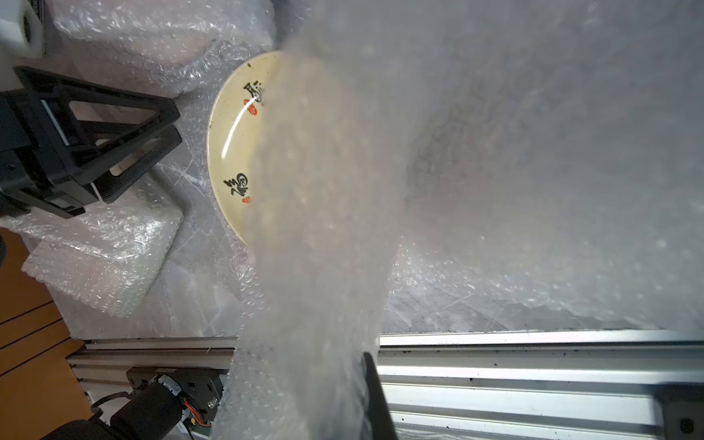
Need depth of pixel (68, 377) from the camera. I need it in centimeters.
53 cm
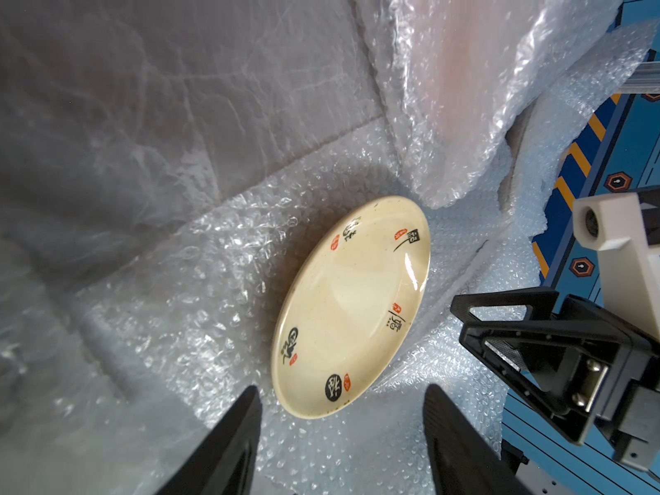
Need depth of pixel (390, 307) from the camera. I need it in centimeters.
24 cm
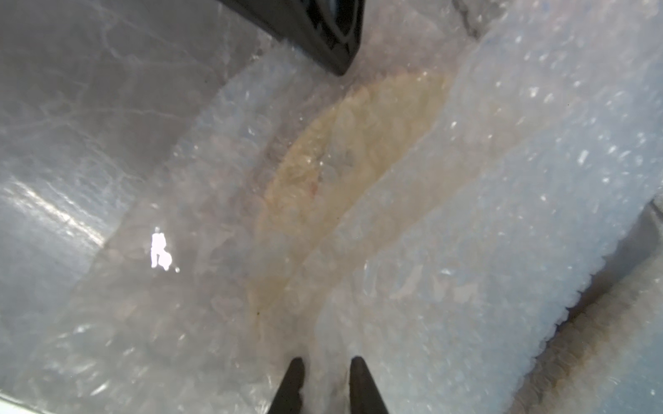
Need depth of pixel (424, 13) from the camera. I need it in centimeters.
12 cm
